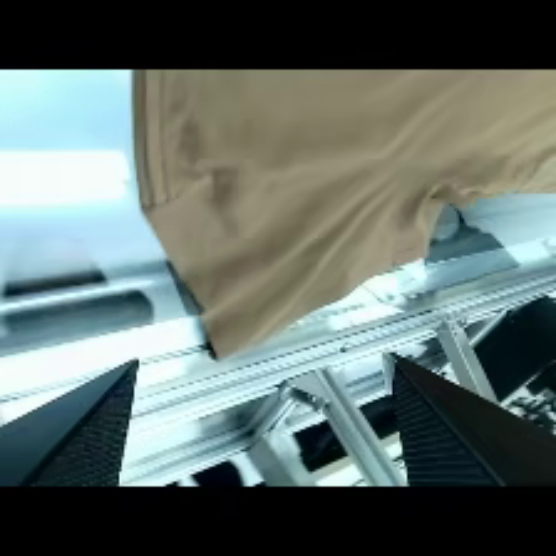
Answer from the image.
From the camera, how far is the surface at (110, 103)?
It's 8.4 in away.
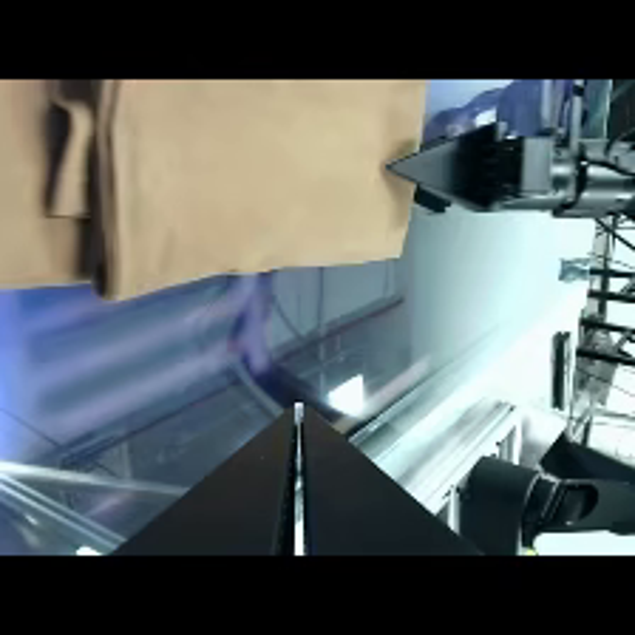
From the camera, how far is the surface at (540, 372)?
It's 42.3 in away.
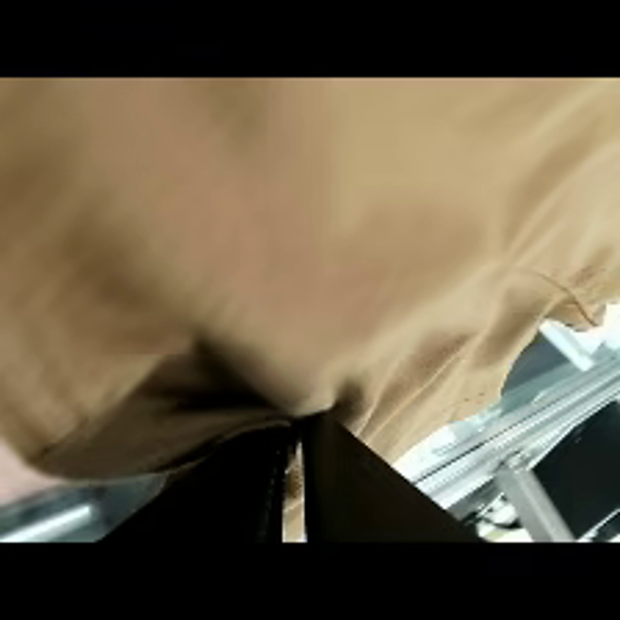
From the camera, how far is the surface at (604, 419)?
It's 22.9 in away.
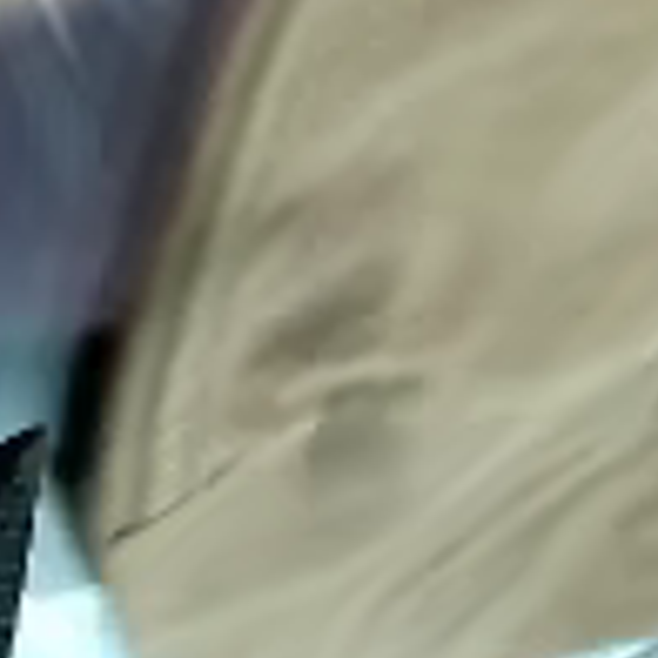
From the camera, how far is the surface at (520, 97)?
It's 8.8 in away.
